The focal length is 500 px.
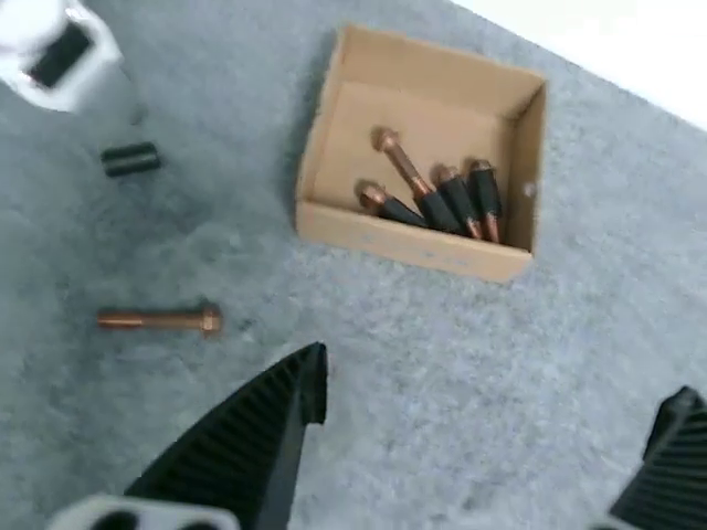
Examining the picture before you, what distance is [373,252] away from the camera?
34.2cm

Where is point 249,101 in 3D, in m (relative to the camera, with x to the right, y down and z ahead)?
(-0.089, -0.125, 0.378)

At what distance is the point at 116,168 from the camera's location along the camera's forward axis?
1.093 ft

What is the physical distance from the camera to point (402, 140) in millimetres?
384

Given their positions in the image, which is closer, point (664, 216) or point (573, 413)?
point (573, 413)

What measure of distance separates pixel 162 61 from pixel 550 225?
1.047 ft

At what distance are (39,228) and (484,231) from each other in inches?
11.72

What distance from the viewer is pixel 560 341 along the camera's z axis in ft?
1.136

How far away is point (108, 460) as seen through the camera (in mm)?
280

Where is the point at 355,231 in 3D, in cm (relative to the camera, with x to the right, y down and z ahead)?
(-0.7, -2.2, 31.6)

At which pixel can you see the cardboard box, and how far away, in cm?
(409, 243), 31.7 cm

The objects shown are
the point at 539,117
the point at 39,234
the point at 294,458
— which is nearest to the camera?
the point at 294,458

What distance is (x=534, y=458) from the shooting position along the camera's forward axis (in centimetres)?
31.6

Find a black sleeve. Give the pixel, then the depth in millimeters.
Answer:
(130, 159), 335 millimeters

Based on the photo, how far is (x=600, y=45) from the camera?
1.370 ft

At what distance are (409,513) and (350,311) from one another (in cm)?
12.6

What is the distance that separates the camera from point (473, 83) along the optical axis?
14.82 inches

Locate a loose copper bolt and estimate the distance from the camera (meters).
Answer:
[160, 320], 0.306 meters

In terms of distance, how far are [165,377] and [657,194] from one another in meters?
0.391

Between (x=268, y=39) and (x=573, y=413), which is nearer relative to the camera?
(x=573, y=413)
